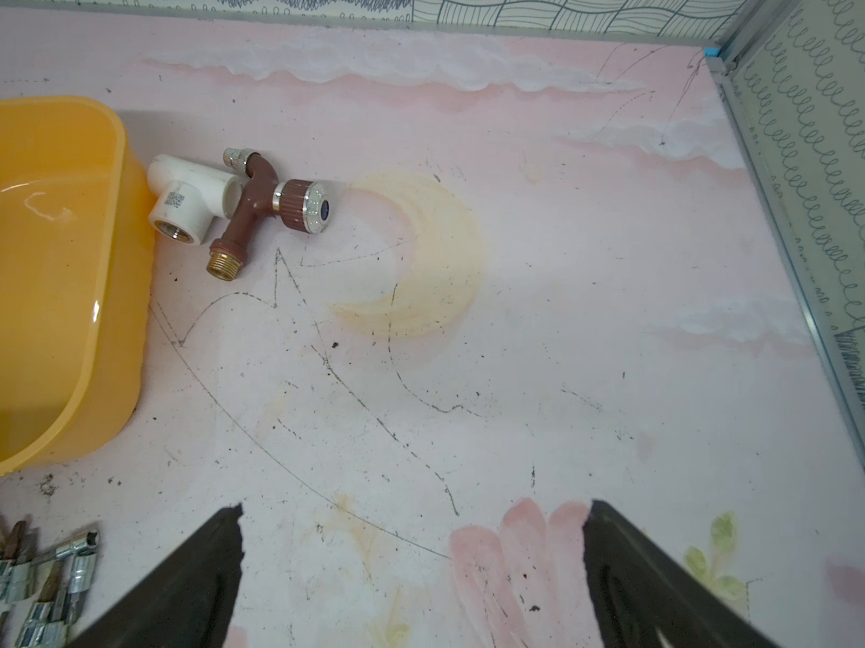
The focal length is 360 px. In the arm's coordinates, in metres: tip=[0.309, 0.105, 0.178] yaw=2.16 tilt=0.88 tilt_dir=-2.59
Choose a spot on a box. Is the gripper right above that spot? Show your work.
Box: pixel (120, 314)
Going straight down, the gripper lands at: (397, 503)
Error right in the picture ≈ -0.179 m
Error up in the picture ≈ 0.101 m
Picture right, in the arm's axes = (cos(yaw), sin(yaw)) = (cos(2.16), sin(2.16)) = (-0.556, 0.831)
Picture up, in the arm's axes = (-sin(yaw), cos(yaw)) = (-0.831, -0.556)
Move = error right × picture right + error up × picture up = -0.179 × (-0.556, 0.831) + 0.101 × (-0.831, -0.556) = (0.016, -0.205) m
Goal = tip + move = (0.309, 0.105) + (0.016, -0.205) = (0.325, -0.100) m
Distance to move = √(0.016² + (-0.205)²) = 0.206 m
Lined up (within 0.02 m)? 0.206 ≥ 0.02, so no
